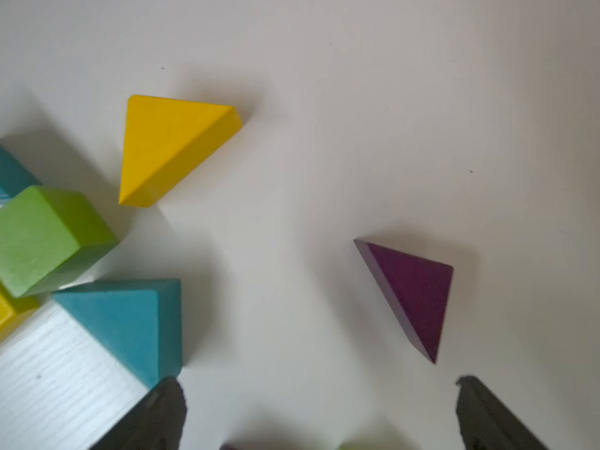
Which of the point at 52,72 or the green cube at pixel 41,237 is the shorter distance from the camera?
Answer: the green cube at pixel 41,237
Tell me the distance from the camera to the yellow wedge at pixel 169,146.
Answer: 14.0 centimeters
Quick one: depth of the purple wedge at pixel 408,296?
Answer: 14.3 centimeters
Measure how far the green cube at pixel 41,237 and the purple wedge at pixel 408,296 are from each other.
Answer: 15.2 centimeters
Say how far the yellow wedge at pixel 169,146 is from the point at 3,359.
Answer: 11.9 centimeters
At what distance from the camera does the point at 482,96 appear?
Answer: 17.8 centimeters
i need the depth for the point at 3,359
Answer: 15.9 centimeters
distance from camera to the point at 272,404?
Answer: 16.7 centimeters
